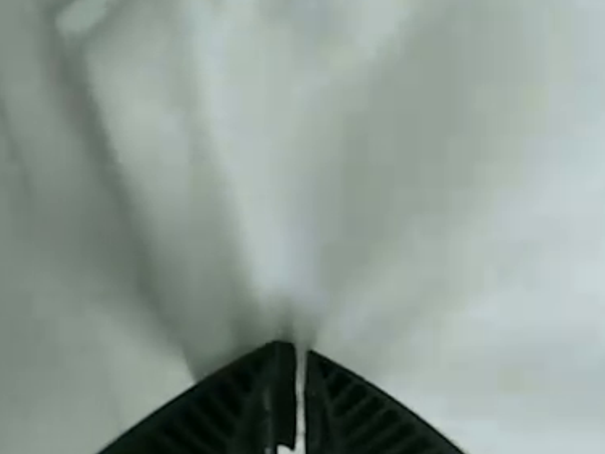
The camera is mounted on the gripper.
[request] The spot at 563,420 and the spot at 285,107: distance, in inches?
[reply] 3 inches
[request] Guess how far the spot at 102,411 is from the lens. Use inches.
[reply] 5 inches
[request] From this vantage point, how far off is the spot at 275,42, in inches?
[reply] 4 inches
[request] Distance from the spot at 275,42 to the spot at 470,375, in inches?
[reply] 3 inches
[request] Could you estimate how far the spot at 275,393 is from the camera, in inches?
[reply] 5 inches
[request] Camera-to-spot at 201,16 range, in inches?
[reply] 4 inches
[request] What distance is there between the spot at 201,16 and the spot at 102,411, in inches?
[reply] 3 inches
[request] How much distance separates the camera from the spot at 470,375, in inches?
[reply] 5 inches
